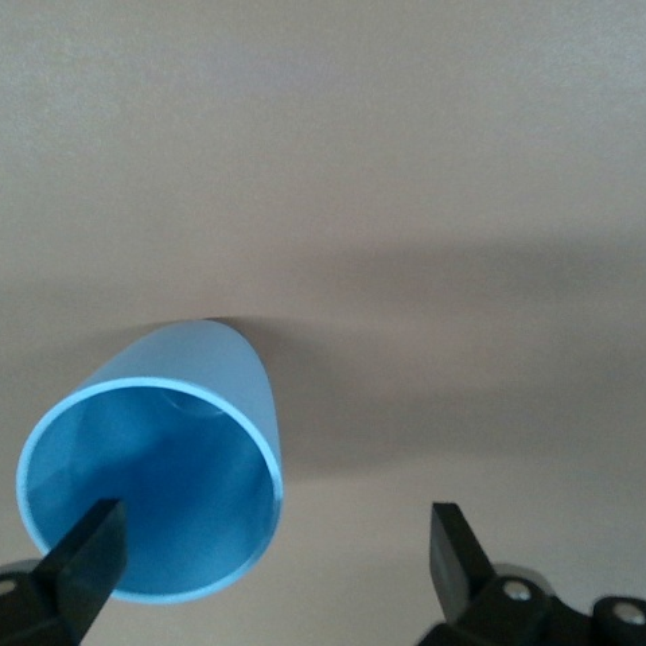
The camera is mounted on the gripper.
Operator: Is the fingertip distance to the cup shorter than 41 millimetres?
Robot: nope
